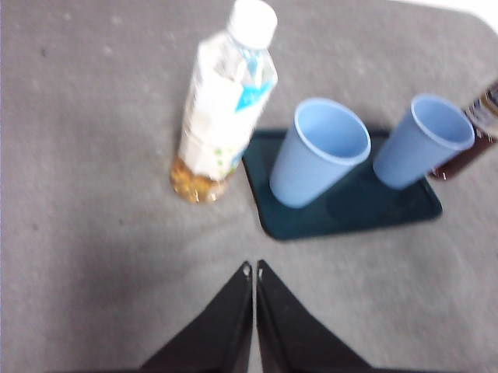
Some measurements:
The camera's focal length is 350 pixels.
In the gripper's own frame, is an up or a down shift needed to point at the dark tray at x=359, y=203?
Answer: Down
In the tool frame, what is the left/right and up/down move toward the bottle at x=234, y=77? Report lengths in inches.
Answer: 0.6 inches left, 2.2 inches up
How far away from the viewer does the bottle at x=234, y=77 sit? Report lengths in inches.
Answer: Roughly 9.9 inches
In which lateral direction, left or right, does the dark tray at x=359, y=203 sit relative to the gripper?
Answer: Right
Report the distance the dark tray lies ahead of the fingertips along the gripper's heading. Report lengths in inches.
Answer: Roughly 12.1 inches
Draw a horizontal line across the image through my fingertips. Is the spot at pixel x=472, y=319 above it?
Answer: No
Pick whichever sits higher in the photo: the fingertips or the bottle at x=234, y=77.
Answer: The bottle at x=234, y=77
